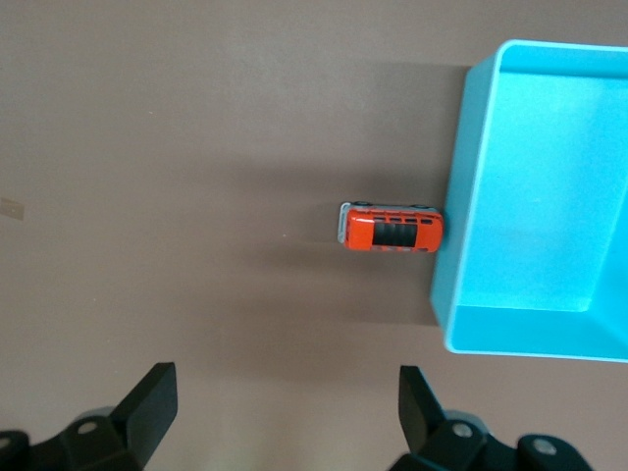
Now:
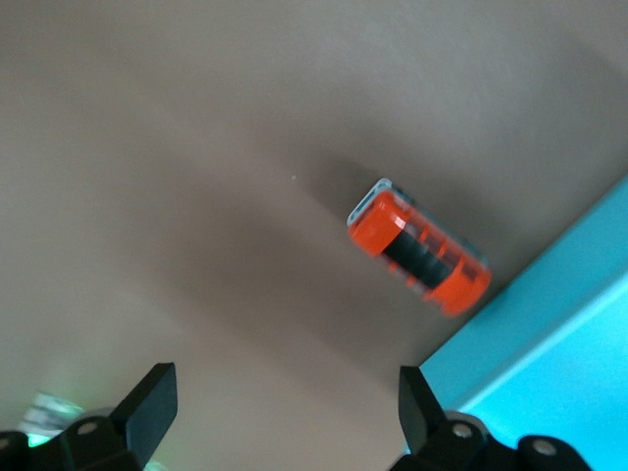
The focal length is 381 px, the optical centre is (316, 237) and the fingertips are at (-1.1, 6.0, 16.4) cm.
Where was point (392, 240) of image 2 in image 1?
[372, 234]
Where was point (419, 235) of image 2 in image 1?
[385, 219]
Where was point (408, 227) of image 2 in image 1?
[376, 219]
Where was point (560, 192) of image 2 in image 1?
[435, 141]
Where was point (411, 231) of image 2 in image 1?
[379, 220]
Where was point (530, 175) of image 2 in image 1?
[413, 144]
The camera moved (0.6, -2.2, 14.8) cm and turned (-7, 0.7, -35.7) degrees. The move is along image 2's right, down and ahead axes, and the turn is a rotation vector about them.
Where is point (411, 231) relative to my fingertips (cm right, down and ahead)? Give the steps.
In image 1: (379, 220)
Lens distortion: small, but there's too little parallax to triangulate reliably
Depth by eye: about 28.0 cm
Right of the camera = (x - centre x) * depth / focal length = (411 - 316) * 28.0 / 381 = 7.0 cm
Down from the camera = (y - centre y) * depth / focal length = (231 - 237) * 28.0 / 381 = -0.4 cm
Offset = (right, down, depth) - fingertips = (7.0, -0.4, 28.0) - (-1.1, 6.0, 16.4) = (8.1, -6.4, 11.6) cm
Between the fingers? no
